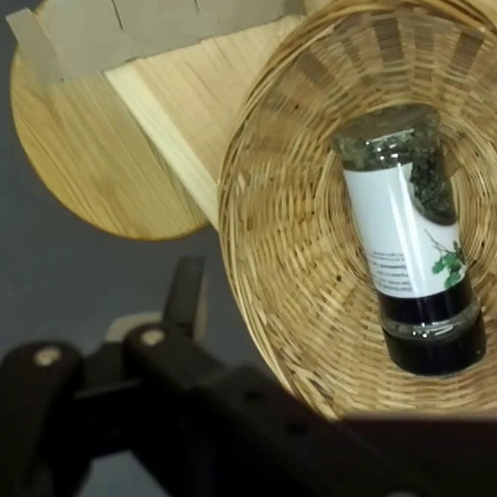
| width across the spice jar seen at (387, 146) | 43mm |
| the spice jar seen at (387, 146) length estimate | 132mm |
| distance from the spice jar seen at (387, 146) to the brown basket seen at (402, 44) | 44mm |
